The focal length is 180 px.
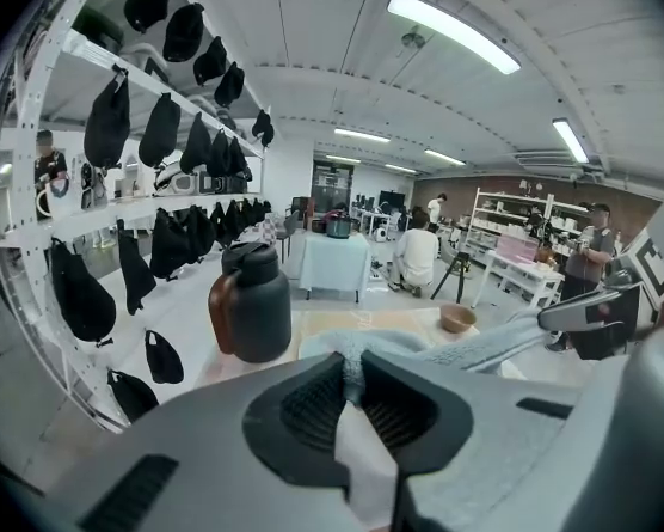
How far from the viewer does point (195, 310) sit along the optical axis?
1.268m

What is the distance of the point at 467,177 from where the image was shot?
4.120 m

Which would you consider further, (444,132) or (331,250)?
(444,132)

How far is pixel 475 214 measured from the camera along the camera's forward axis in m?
3.861

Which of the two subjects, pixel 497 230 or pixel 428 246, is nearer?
pixel 428 246

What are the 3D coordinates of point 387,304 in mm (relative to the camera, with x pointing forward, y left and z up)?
(1940, -620, -434)

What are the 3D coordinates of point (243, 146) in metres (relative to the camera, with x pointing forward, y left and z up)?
(1.172, 0.700, 0.910)

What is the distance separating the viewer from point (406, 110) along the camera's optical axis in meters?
2.468

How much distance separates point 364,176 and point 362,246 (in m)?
4.689

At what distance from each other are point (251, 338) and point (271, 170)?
222.23 inches

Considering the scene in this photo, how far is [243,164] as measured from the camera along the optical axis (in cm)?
107.2

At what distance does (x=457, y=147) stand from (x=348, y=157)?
314.6 cm

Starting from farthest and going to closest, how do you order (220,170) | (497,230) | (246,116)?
(497,230) → (246,116) → (220,170)

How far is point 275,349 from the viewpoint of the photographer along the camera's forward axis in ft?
1.074

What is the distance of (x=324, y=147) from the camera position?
4971 millimetres

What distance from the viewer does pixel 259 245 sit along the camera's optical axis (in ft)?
1.002

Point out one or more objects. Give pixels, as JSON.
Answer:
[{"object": "towel", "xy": [370, 343]}]

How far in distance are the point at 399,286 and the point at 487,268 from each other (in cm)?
117.1
